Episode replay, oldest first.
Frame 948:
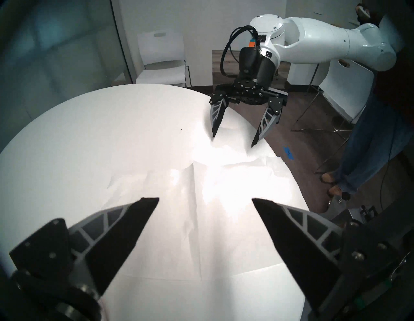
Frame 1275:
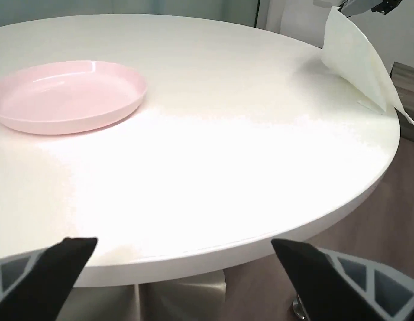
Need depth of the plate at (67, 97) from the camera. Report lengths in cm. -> about 34.3cm
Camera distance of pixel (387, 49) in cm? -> about 188.9cm
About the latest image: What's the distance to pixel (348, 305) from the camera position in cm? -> about 7.3cm
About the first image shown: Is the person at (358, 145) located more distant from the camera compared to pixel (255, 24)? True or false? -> true
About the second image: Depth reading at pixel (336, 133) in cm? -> about 33.1cm
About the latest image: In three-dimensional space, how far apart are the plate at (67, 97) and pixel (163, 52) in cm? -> about 24.7cm
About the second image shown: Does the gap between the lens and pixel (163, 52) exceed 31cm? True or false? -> true
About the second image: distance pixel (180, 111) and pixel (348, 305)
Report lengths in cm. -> about 29.1cm
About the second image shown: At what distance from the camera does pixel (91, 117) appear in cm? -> about 27.6cm
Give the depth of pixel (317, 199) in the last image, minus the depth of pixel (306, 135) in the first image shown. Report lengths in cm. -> -120.7cm
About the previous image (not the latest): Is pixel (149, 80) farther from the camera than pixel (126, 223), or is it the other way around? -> pixel (149, 80)
